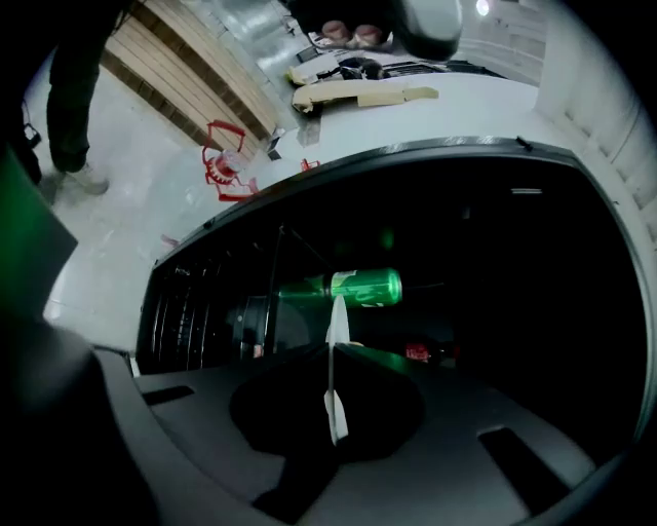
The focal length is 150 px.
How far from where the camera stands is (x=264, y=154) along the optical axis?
1.131 meters

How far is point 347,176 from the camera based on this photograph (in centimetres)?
12.6

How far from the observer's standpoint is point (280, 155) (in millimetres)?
1188

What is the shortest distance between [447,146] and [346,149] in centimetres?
113.8

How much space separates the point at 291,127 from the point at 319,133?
11.45 inches

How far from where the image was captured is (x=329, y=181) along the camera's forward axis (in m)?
0.133

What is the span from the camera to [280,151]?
3.866 ft

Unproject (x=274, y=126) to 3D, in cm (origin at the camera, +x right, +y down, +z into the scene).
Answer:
(-45.1, -110.4, 97.4)

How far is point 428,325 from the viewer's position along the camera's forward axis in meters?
0.313

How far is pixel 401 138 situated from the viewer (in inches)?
33.67

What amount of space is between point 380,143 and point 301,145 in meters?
0.679

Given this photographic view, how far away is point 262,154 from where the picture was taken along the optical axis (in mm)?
1105

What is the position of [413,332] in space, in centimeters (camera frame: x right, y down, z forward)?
(19.3, 16.1, 32.0)

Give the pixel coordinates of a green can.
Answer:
[363,288]
